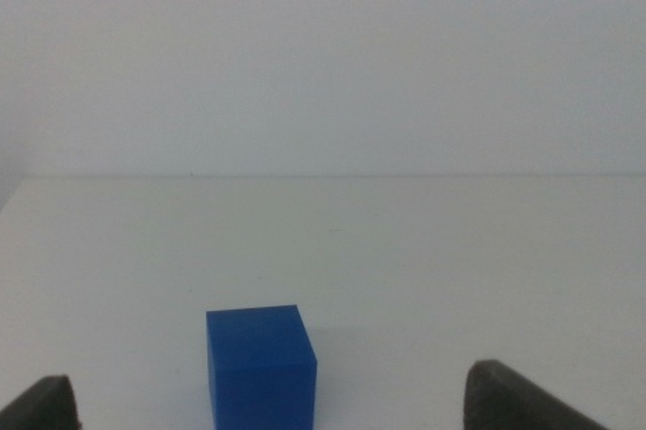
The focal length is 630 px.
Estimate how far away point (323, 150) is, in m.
0.630
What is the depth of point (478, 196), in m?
0.606
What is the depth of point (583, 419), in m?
0.092
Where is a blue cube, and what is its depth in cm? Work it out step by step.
Pixel: (261, 357)
Edges: (208, 378), (316, 370)
Apparent size = sqrt((316 - 208)^2 + (378 - 370)^2) = 108 px
Real size: about 5.3 cm
Depth = focal length * real size / apparent size = 630 * 5.3 / 108 = 30.9 cm
